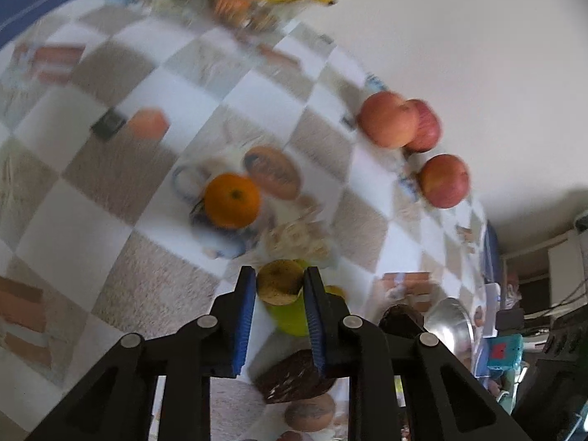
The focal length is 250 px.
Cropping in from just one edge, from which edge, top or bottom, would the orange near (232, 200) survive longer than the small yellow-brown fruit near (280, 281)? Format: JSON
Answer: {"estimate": "bottom"}
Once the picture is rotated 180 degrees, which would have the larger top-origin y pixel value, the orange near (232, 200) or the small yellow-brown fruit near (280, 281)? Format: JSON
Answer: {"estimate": "the orange"}
